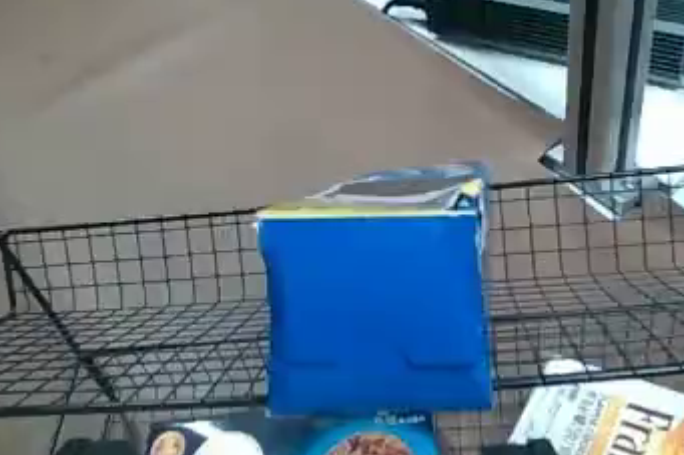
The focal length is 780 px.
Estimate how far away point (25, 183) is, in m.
0.690
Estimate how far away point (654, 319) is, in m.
0.494
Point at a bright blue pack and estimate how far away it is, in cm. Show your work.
Position in the image: (374, 259)
Edge pixels: (270, 295), (480, 285)
Size in pixels = sqrt((480 - 270)^2 + (295 - 285)^2) = 210 px
Real size: about 5.3 cm
Depth = focal length * real size / size in pixels = 780 * 5.3 / 210 = 19.7 cm
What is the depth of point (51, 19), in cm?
89.0
